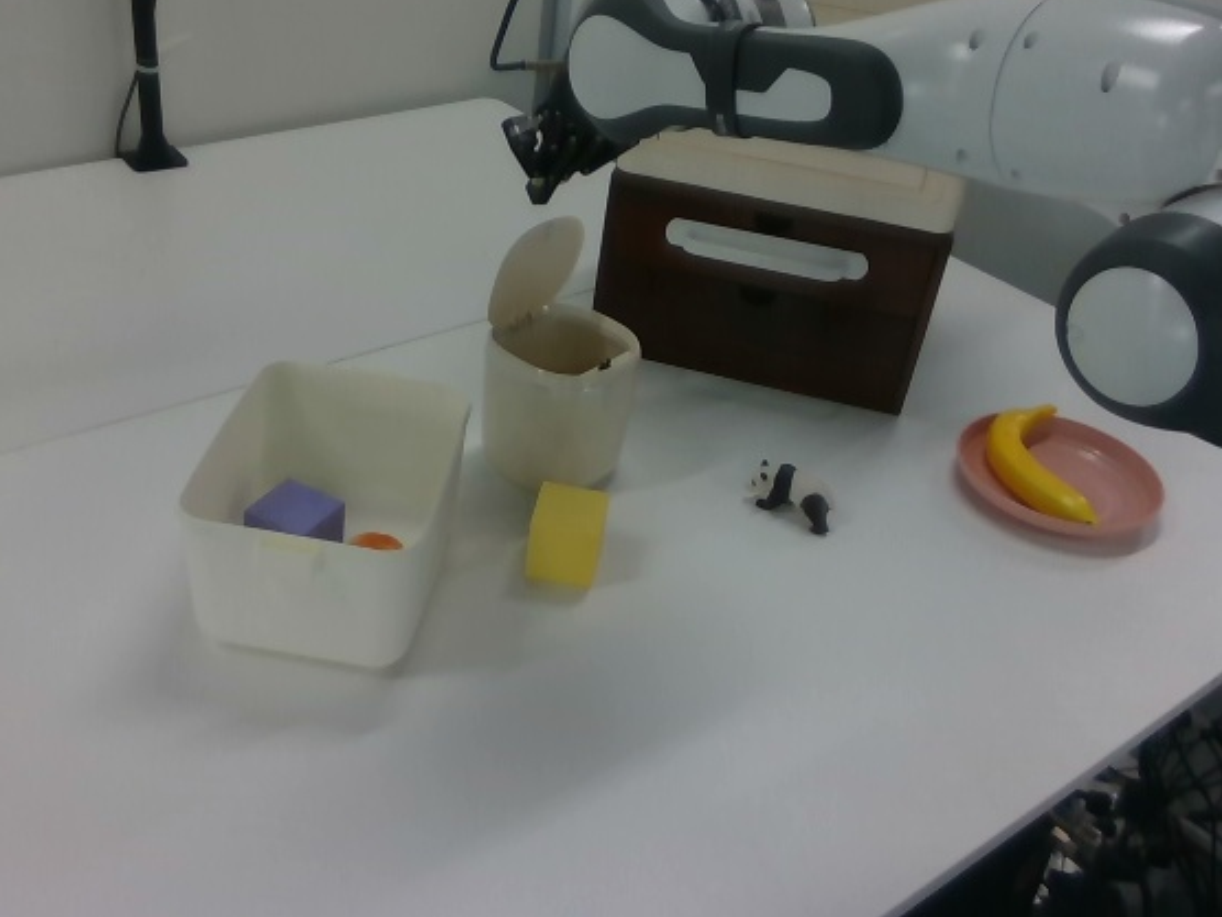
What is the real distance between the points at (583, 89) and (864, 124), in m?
0.209
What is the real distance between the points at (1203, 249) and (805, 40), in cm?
25.8
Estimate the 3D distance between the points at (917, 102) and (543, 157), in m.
0.458
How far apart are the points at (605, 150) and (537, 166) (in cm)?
6.4
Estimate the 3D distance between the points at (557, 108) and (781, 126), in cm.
32.1
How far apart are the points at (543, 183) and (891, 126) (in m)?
0.460
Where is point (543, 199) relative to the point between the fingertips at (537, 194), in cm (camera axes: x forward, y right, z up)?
-0.7, 0.6, -0.5
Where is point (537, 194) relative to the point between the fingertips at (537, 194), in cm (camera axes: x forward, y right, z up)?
-1.5, 0.0, -0.3
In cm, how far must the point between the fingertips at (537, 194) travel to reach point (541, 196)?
1.6
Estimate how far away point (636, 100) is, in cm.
85.7
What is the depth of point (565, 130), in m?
1.099
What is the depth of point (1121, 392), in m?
0.632
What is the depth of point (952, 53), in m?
0.723
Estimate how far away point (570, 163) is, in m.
1.144
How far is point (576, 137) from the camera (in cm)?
109.8
